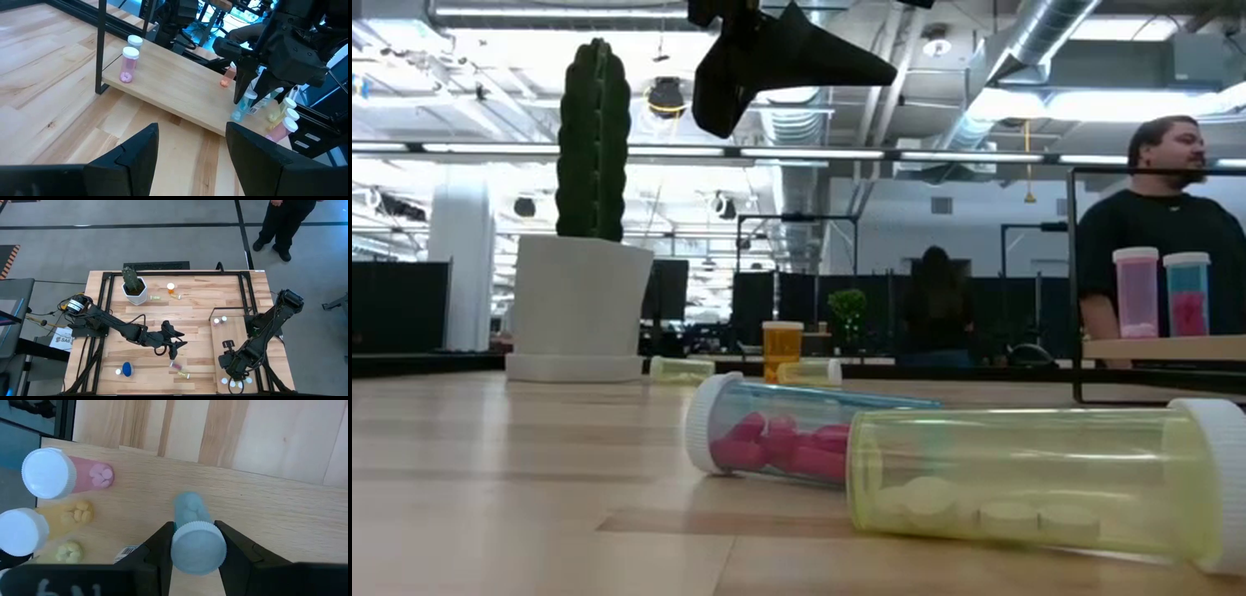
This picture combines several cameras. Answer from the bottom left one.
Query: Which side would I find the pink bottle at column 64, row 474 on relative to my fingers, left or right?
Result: Left.
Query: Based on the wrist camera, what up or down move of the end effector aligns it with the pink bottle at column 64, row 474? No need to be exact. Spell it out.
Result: Four centimetres up.
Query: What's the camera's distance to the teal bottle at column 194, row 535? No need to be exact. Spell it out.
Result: Eight centimetres.
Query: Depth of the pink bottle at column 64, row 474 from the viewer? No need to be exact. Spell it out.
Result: Nine centimetres.
